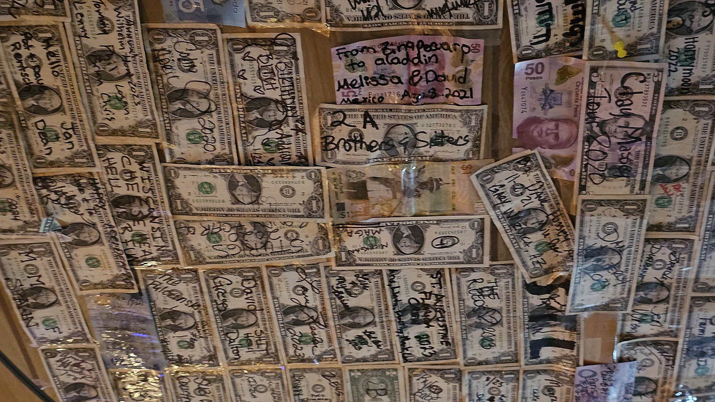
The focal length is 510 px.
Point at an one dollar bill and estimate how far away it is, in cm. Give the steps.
Position in the image: (414, 242)
Edges: (335, 246), (488, 240)
Span in the image = √((488 - 335)² + (246 - 240)²) = 153 px
True span ≈ 15.4 cm
Distance from the camera = focal length × true span / span in the image = 510 × 15.4 / 153 = 51.3 cm
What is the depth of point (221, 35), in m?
0.454
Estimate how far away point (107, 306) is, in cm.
55.9
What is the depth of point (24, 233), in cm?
52.1
